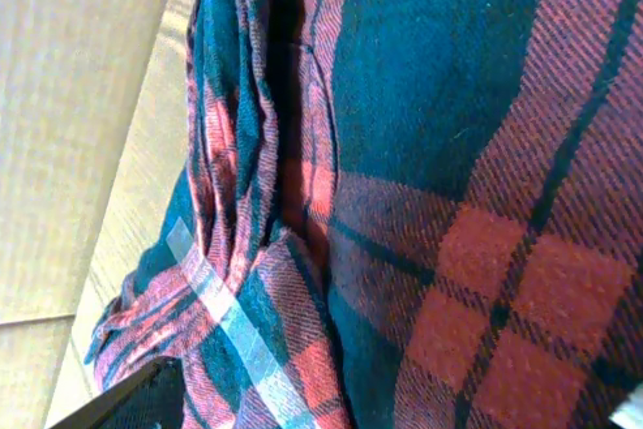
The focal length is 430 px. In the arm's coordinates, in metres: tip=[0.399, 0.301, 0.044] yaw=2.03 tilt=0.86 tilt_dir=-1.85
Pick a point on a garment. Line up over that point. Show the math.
Garment: pixel (454, 207)
Spot straight below the gripper: (338, 372)
Error right in the picture ≈ 0.031 m
Error up in the picture ≈ 0.037 m
Picture right, in the arm's axes = (cos(yaw), sin(yaw)) = (cos(2.03), sin(2.03)) = (-0.443, 0.896)
Picture up, in the arm's axes = (-sin(yaw), cos(yaw)) = (-0.896, -0.443)
Move = error right * picture right + error up * picture up = 0.031 * (-0.443, 0.896) + 0.037 * (-0.896, -0.443) = (-0.047, 0.011) m
New position = tip + move = (0.399, 0.301) + (-0.047, 0.011) = (0.352, 0.312) m
Length of the move = sqrt((-0.047)^2 + 0.011^2) = 0.048 m
Lined up to begin with (within 0.02 m)? 0.048 >= 0.02, so no
